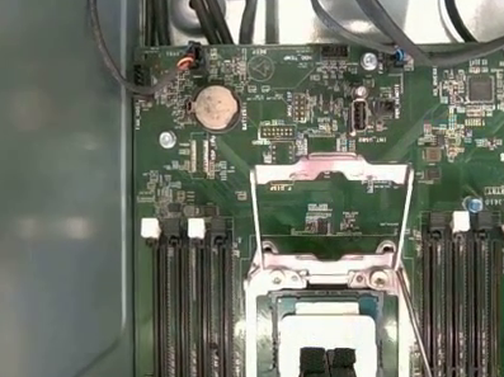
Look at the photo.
[request] Straight-line distance, the spot at (68,195) to the green board at (278,118)? Give it in inches.
[reply] 3.9
[request] How far is the spot at (471,99) to the spot at (205,214)? Give it in inches.
[reply] 5.3
[request] How far does the spot at (471,99) lie from the point of view of this shot? Give it in inches.
[reply] 8.8
[request] What's the straight distance from the spot at (342,162) over to the spot at (476,224)? Give it in inches.
[reply] 2.6
[request] Depth ordering question: the spot at (68,195) in front of the spot at (476,224) relative to the camera? (Y/N)
[reply] Y.
[request] Give me the range from the camera to the green board at (278,118). Give it in inches.
[reply] 9.2
